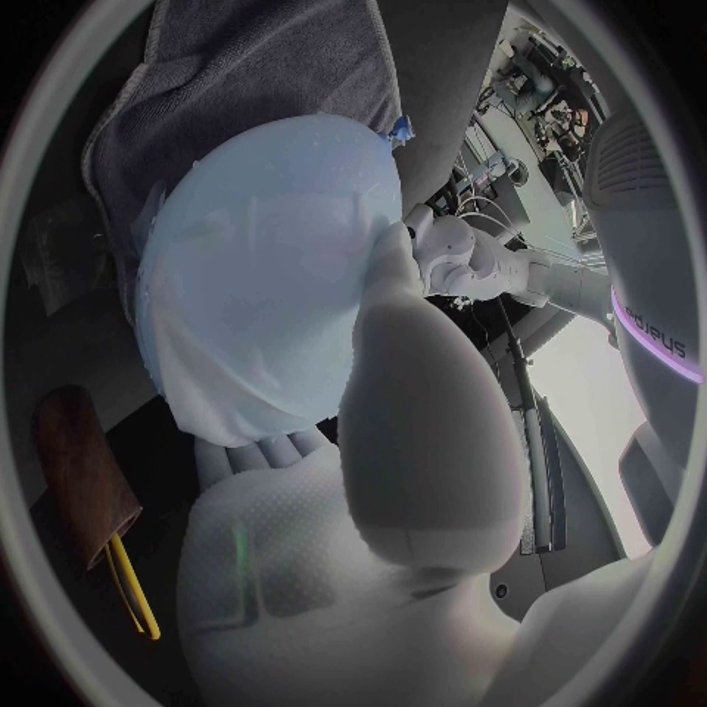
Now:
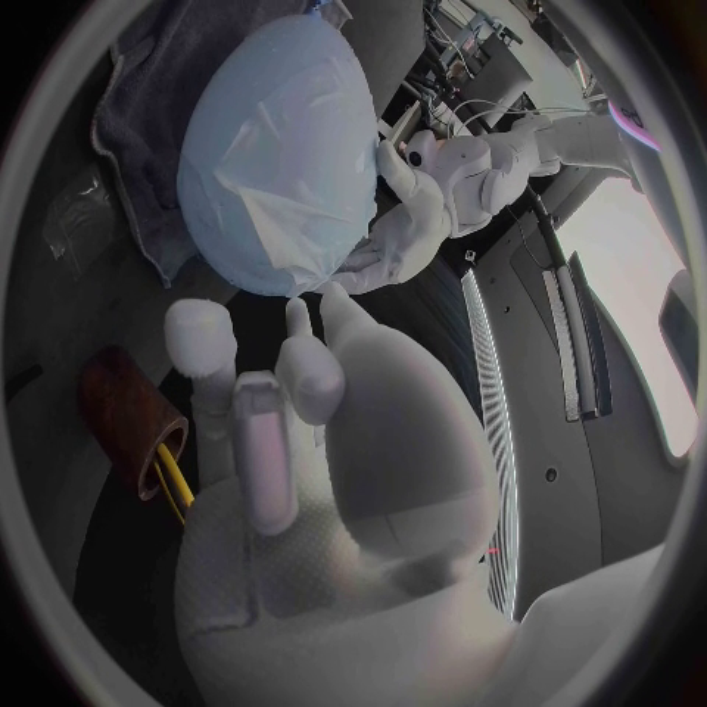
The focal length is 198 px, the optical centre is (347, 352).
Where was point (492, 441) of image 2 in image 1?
hidden
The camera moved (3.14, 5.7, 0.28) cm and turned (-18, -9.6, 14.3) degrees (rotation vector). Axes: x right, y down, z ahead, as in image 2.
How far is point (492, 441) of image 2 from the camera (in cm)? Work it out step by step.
Match in image 1: hidden, so can't triangulate
Estimated depth ≈ 109.7 cm
